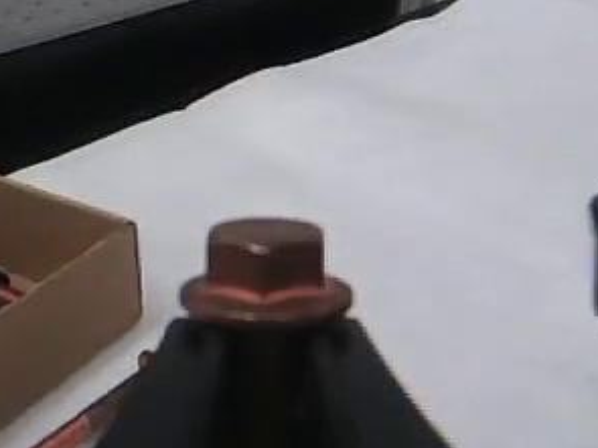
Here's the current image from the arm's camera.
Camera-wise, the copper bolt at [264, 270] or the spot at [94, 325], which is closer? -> the copper bolt at [264, 270]
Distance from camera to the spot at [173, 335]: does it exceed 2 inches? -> yes
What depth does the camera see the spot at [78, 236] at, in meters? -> about 0.452 meters
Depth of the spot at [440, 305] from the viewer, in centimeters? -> about 46.9 centimeters
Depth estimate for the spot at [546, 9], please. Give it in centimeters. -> about 85.9 centimeters
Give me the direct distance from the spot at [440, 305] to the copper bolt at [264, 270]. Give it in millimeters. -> about 364 millimeters
